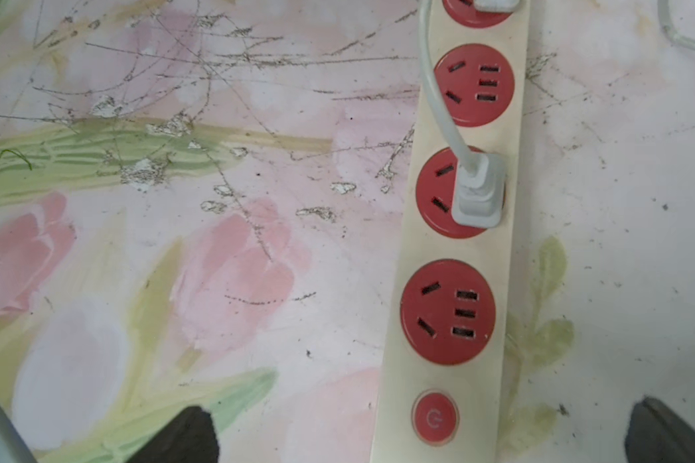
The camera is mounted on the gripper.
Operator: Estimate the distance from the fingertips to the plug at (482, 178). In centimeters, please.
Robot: 8.3
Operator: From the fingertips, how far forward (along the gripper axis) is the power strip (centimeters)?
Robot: 3.9
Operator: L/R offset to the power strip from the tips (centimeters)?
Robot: 0.6 right
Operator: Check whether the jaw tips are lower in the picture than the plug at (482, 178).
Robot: yes
